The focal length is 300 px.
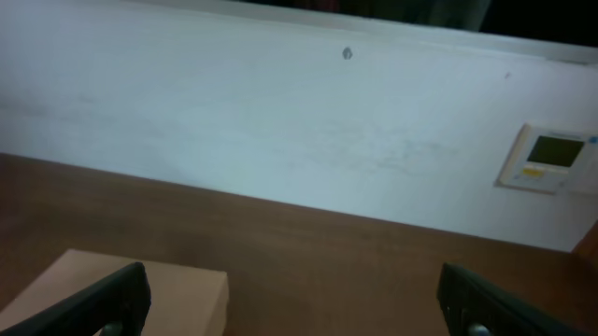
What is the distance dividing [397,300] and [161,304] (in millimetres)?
353

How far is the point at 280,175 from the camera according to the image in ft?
2.157

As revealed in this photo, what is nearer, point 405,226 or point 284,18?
point 284,18

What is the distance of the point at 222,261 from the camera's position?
0.509 meters

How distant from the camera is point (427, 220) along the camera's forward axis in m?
0.658

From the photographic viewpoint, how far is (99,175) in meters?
0.692

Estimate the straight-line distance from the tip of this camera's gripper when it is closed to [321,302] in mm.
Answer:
407

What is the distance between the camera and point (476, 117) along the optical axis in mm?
549

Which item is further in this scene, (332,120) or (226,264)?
(332,120)

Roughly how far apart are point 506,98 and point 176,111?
627 millimetres

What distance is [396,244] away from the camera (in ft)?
1.983

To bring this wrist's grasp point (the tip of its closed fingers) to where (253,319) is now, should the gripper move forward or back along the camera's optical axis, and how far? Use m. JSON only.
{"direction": "forward", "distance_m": 0.327}

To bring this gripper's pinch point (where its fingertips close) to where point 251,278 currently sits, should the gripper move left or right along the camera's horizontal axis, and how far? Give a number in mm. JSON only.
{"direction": "left", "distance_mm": 71}

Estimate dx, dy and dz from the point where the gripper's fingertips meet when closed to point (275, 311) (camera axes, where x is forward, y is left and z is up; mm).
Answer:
(343, 30, -175)

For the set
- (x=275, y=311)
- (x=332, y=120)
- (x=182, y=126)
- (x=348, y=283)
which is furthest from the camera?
(x=182, y=126)

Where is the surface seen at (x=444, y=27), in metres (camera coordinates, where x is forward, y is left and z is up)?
(0.501, -0.247, 0.233)

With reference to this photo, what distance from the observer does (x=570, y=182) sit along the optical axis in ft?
1.870

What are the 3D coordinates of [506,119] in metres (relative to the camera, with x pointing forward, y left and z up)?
(0.544, -0.381, 0.087)

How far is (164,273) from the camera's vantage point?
0.348 meters

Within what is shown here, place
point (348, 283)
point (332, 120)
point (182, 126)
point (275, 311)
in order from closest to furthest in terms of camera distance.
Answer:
point (275, 311)
point (348, 283)
point (332, 120)
point (182, 126)

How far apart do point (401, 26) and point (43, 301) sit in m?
0.590

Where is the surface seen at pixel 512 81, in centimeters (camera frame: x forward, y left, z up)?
(51.5, -37.1, 14.7)

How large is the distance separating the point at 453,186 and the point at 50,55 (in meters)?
0.860

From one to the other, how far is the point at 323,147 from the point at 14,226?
1.868 feet

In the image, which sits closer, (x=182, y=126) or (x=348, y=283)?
(x=348, y=283)

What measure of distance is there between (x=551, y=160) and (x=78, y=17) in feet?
3.037

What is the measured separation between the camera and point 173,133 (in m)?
0.649
